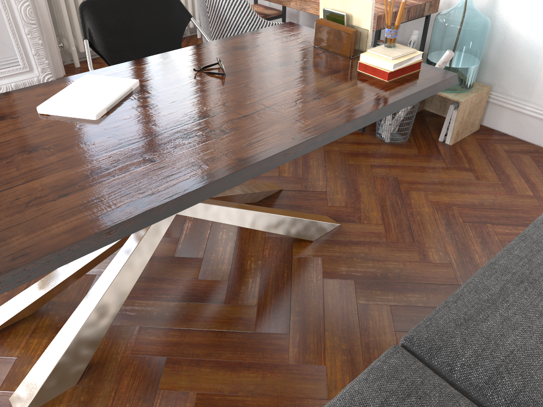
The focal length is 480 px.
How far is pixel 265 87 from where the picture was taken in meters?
1.85

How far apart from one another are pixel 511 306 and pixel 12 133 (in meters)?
1.63

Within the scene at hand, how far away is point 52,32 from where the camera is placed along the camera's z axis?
12.3 ft

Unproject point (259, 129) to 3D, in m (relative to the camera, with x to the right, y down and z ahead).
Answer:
(-0.04, -0.24, 1.56)

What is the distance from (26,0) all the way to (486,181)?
10.8 feet

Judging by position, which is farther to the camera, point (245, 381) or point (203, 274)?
point (203, 274)

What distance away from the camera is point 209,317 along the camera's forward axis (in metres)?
1.90

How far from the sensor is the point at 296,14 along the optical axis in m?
4.23

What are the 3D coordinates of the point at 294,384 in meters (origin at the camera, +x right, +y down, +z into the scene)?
(0.08, 0.62, 1.65)

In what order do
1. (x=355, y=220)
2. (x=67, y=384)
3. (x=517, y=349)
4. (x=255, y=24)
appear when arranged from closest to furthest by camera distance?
(x=517, y=349) < (x=67, y=384) < (x=355, y=220) < (x=255, y=24)

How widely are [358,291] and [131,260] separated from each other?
926 mm

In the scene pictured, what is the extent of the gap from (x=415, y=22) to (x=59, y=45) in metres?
2.85

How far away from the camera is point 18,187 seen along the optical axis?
1287 mm

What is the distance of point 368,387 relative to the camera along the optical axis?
1231mm

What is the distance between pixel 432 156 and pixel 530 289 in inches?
60.9

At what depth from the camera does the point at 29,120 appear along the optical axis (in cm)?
161

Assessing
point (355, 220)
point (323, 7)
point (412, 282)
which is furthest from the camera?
point (355, 220)

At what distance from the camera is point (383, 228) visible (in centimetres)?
236

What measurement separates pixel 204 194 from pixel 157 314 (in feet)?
2.66

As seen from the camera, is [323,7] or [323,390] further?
[323,7]

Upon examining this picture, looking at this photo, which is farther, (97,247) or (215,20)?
(215,20)

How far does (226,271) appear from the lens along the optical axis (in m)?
2.11

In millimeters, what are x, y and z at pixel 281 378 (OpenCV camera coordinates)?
(35, 610, 1672)
